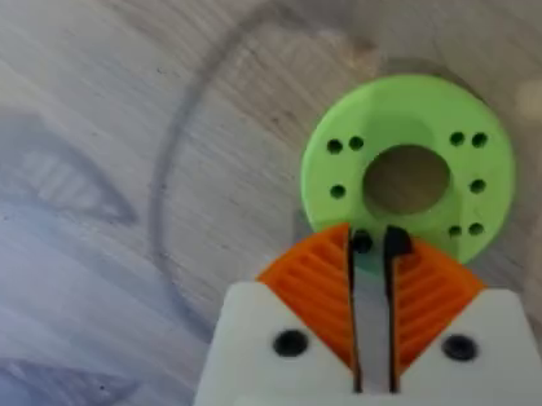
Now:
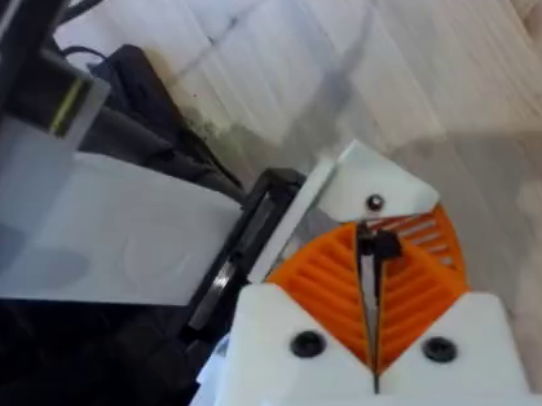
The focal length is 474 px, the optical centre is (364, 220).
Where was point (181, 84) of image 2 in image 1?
out of view
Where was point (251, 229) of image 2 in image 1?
out of view
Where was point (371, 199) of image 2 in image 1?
out of view
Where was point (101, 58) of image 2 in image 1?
out of view
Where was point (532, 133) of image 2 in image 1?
out of view
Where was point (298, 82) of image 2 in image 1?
out of view
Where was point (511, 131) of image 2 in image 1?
out of view
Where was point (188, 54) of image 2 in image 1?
out of view
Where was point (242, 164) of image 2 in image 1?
out of view
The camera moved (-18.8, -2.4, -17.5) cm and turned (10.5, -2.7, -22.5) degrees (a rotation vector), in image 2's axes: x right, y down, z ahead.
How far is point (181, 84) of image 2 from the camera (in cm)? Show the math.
Same point in image 1: out of view, so can't triangulate
Depth ≈ 42.6 cm
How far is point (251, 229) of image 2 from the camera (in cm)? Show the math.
Same point in image 1: out of view, so can't triangulate
Depth ≈ 22.6 cm
